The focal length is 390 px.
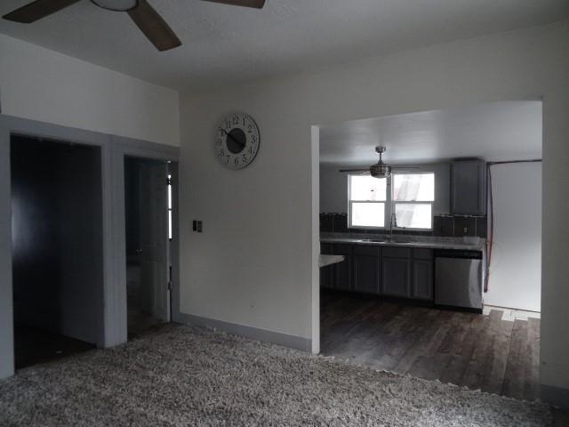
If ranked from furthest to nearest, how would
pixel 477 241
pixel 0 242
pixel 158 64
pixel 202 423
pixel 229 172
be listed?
pixel 477 241 → pixel 229 172 → pixel 158 64 → pixel 0 242 → pixel 202 423

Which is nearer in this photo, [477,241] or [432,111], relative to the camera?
[432,111]

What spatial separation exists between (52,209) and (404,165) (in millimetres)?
5066

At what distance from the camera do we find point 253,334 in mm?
3707

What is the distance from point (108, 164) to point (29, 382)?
1.76 metres

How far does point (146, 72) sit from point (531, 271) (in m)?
5.59

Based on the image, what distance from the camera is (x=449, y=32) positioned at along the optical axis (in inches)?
102

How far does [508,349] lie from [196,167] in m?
3.55

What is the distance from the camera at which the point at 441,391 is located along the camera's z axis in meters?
2.68

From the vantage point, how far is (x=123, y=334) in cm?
357

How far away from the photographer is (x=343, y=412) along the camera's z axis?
2387 millimetres

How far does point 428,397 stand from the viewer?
8.53ft

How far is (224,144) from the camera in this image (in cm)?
385

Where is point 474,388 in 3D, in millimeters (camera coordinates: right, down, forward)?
(1389, 1278, 2869)

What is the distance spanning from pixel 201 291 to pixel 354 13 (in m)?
2.93

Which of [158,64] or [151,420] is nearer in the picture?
[151,420]

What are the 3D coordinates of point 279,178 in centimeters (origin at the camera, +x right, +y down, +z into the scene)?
(-4, -32, 354)

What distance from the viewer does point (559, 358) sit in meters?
2.49

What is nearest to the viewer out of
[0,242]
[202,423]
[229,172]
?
[202,423]

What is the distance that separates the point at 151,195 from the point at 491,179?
15.6ft

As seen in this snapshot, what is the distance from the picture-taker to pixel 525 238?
221 inches

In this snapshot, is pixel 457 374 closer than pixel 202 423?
No

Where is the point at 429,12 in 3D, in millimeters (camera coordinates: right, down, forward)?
(867, -1195, 2338)
